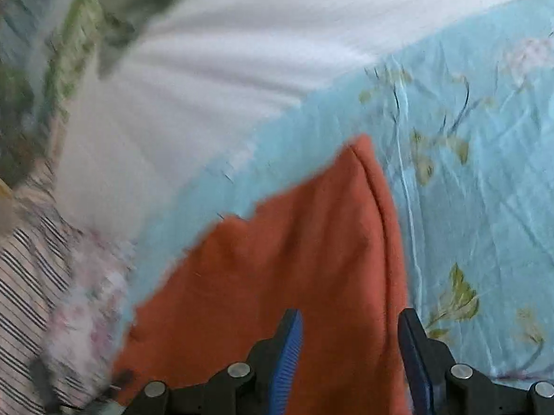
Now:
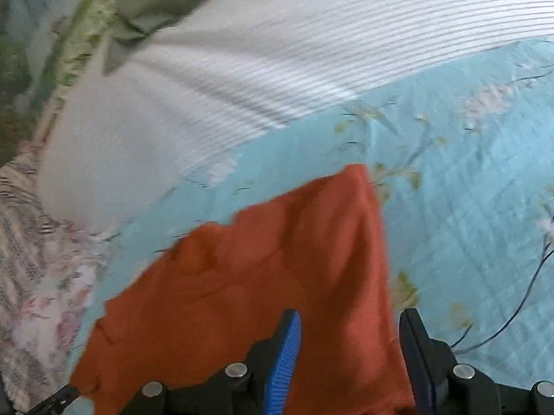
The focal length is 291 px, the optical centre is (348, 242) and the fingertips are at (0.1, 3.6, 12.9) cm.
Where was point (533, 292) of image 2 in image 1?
out of view
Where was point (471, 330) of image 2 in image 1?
[546, 345]
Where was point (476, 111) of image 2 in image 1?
[521, 66]
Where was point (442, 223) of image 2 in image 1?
[502, 205]
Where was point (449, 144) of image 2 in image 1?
[498, 106]
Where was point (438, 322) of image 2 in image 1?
[505, 333]
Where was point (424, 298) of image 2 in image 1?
[487, 302]
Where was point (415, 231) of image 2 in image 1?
[470, 215]
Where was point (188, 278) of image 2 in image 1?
[211, 278]
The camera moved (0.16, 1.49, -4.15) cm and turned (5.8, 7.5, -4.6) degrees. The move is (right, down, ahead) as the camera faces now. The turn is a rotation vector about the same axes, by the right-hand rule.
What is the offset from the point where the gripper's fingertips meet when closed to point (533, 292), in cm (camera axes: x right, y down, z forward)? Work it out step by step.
Same point in image 1: out of view, so can't triangulate
Depth by eye ≈ 14.4 cm
Right of the camera ≈ 10.9 cm
Down from the camera ≈ 3.0 cm
From the fingertips = (right, down, depth) − fingertips = (10.9, 3.0, 14.4) − (0.1, 3.6, 12.9) = (10.8, -0.6, 1.5) cm
Between the fingers? no
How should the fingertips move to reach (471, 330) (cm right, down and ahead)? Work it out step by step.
Same point in image 1: (546, 345)
Lens distortion: too large to triangulate
Depth by eye ≈ 15.2 cm
Right of the camera ≈ 7.2 cm
Down from the camera ≈ 5.1 cm
From the fingertips = (right, down, depth) − fingertips = (7.2, 5.1, 15.2) − (0.1, 3.6, 12.9) = (7.1, 1.5, 2.3) cm
Between the fingers? no
